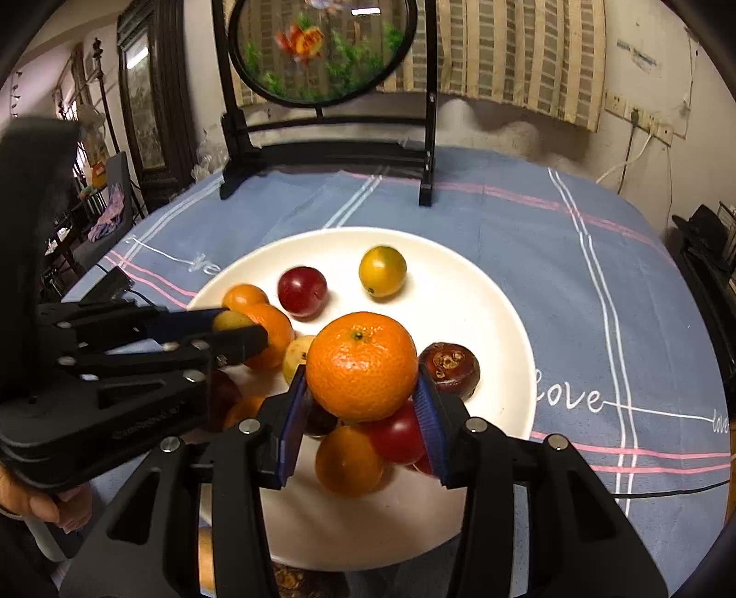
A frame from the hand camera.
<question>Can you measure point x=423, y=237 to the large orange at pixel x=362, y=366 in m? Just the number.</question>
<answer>0.239</answer>
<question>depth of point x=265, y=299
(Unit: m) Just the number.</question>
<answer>0.206</answer>
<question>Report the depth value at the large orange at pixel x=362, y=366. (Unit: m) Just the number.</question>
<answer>0.096</answer>
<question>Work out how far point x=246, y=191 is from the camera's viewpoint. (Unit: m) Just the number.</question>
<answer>0.429</answer>
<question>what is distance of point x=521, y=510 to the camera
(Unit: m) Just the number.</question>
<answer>0.112</answer>
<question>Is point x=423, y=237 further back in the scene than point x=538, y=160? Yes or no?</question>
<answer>No.</answer>
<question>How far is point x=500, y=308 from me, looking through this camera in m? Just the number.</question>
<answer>0.184</answer>
